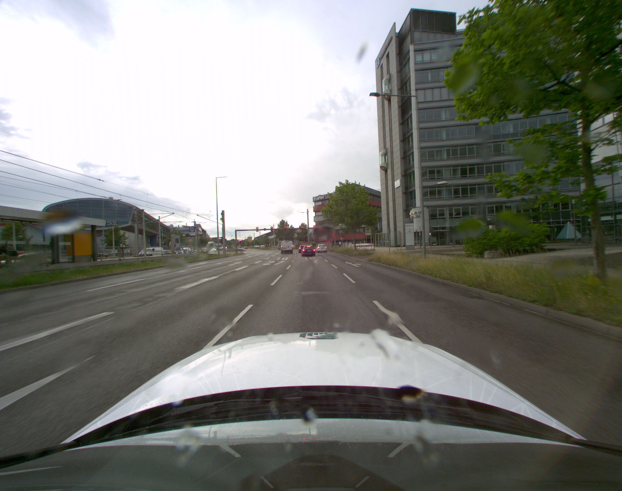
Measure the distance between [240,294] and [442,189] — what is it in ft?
142

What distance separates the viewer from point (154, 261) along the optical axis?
19516mm

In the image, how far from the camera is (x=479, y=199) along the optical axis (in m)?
40.2

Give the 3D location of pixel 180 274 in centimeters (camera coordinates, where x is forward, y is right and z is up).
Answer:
(1326, -769, -168)

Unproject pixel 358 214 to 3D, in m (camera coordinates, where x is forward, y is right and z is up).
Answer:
(30.09, 5.60, 3.82)

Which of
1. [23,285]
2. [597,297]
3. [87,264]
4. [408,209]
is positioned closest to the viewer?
[597,297]

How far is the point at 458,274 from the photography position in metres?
8.90

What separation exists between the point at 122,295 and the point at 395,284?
30.3ft

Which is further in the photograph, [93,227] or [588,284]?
[93,227]

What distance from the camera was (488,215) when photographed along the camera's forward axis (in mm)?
40031

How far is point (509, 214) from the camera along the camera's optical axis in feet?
130

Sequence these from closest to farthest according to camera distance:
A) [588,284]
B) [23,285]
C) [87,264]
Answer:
[588,284], [23,285], [87,264]

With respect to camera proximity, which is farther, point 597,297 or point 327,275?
point 327,275

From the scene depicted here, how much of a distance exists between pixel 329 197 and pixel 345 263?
14.5m

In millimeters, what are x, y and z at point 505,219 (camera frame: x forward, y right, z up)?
(35321, 28844, 3694)

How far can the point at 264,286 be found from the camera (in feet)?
28.4

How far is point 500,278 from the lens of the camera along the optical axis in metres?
6.76

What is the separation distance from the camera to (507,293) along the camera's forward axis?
6.14m

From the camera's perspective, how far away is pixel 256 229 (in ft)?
173

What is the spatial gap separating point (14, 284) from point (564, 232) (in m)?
54.5

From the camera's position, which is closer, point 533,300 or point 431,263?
point 533,300

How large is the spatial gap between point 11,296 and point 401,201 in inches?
1840

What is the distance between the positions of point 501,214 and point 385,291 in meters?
44.3
